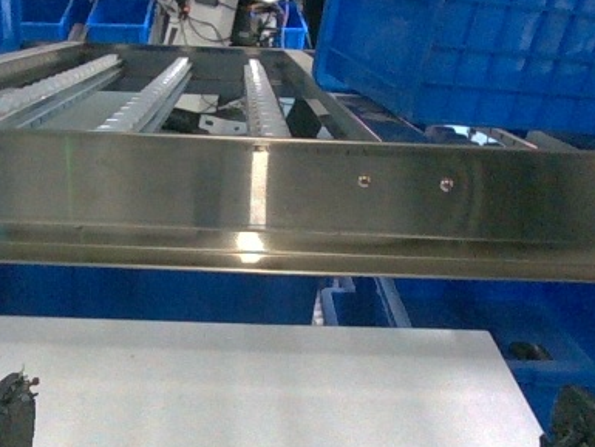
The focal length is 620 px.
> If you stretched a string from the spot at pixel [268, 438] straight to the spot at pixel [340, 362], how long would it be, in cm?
Approximately 10.1 centimeters.
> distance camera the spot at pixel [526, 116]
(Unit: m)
Depth: 0.528 meters.
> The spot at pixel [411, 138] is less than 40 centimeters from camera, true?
No.
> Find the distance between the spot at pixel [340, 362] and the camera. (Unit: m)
I'd say 0.494 meters.
